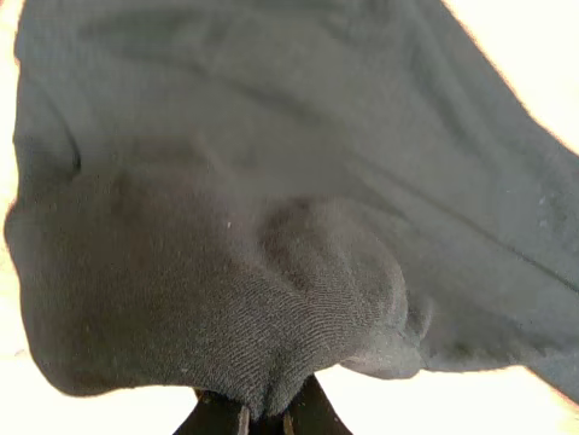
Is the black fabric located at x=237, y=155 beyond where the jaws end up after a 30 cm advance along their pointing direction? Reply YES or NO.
NO

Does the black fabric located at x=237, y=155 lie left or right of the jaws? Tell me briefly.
Left, I think.

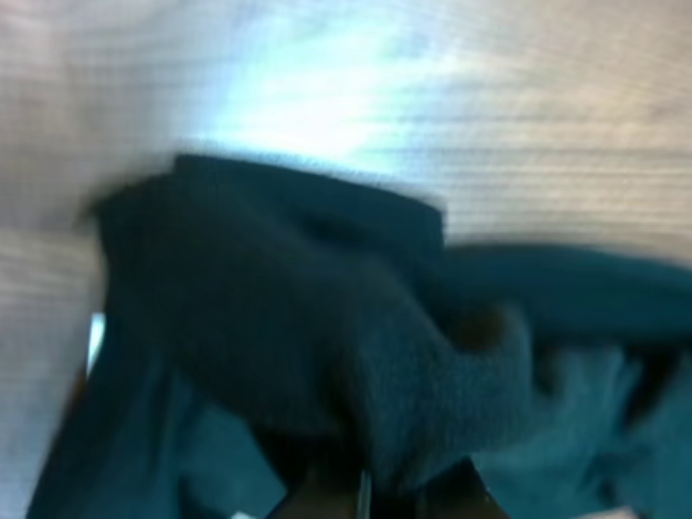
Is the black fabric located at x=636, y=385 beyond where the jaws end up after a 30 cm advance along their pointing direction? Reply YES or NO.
NO

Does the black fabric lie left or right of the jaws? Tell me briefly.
Right, I think.

